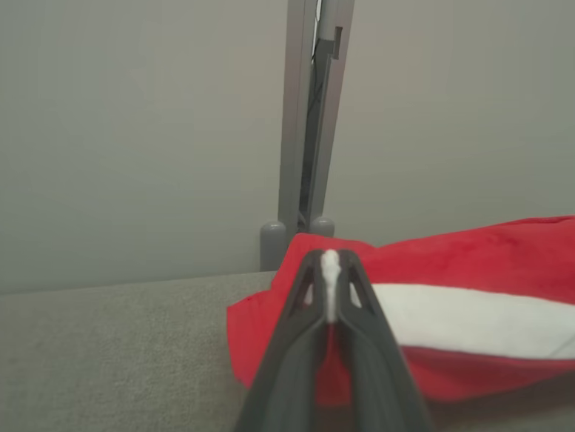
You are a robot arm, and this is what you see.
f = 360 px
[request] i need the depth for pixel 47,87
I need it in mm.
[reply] 395 mm
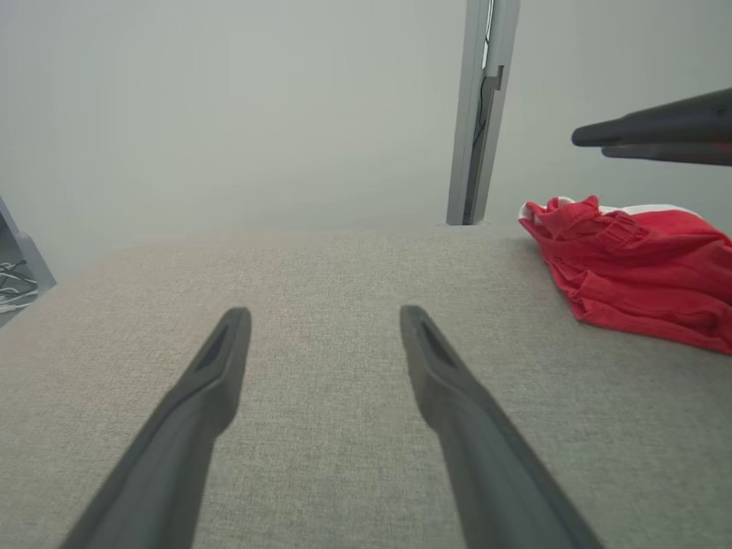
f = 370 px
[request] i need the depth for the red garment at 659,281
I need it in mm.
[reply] 262 mm
